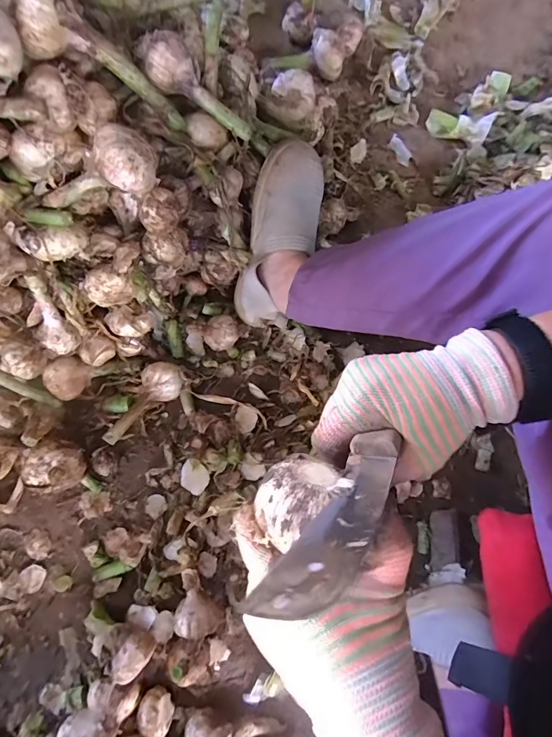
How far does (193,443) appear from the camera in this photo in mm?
515

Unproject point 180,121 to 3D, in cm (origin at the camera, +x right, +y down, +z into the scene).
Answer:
(-9.9, -25.6, 40.7)

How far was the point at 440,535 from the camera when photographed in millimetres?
496

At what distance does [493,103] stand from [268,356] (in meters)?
0.600

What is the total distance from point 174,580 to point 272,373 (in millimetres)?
287

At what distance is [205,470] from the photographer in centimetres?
50.0

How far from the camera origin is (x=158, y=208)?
1.272 feet

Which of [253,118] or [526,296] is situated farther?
[253,118]

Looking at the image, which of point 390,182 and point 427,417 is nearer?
point 427,417

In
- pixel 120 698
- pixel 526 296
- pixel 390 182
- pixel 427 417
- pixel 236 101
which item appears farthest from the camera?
pixel 390 182

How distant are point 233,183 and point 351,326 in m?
0.217

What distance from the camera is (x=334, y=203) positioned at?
0.584 m

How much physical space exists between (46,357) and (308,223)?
14.48 inches

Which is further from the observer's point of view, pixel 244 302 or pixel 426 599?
pixel 244 302

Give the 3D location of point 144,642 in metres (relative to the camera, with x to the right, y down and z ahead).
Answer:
(-0.145, 0.302, 0.434)

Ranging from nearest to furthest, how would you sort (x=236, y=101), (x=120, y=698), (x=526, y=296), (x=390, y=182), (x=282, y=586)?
1. (x=282, y=586)
2. (x=526, y=296)
3. (x=120, y=698)
4. (x=236, y=101)
5. (x=390, y=182)

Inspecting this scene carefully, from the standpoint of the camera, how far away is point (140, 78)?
37.8 cm

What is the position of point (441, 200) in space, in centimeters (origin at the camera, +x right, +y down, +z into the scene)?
(27.4, -27.9, 65.3)

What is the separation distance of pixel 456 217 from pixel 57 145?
38.5 cm

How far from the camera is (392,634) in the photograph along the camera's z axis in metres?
0.184

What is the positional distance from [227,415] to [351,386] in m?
0.318

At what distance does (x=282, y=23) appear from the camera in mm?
688

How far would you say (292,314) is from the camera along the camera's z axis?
0.496 m
